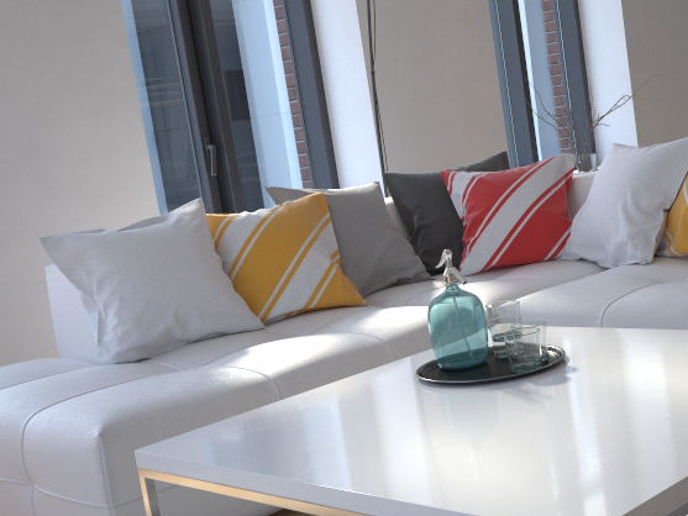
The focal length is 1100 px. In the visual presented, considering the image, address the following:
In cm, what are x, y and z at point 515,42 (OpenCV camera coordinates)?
(108, -135, 684)

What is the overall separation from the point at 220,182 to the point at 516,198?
6.18ft

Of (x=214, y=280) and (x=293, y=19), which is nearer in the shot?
(x=214, y=280)

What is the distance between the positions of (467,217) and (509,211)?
17 cm

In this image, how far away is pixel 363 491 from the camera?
166 cm

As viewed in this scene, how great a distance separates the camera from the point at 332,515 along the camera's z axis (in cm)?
172

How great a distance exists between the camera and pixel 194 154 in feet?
17.8

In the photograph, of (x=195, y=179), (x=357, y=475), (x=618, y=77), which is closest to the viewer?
(x=357, y=475)

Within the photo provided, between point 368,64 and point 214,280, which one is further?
point 368,64

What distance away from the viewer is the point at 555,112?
7.25 meters

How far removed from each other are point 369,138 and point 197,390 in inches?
119

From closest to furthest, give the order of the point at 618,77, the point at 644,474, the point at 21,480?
the point at 644,474
the point at 21,480
the point at 618,77

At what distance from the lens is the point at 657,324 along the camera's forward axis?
115 inches

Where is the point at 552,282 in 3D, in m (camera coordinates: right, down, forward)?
(0.71, 0.08, 3.67)

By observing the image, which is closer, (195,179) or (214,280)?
(214,280)

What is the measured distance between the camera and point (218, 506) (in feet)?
8.91

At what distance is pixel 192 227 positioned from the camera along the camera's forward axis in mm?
3571

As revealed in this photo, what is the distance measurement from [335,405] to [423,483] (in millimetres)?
620

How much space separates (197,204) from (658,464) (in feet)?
7.88

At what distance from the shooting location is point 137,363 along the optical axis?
328cm

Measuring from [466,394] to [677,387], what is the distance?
1.39 feet

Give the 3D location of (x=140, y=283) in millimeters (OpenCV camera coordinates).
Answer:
(-610, 78, 3382)

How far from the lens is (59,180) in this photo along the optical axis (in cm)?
448
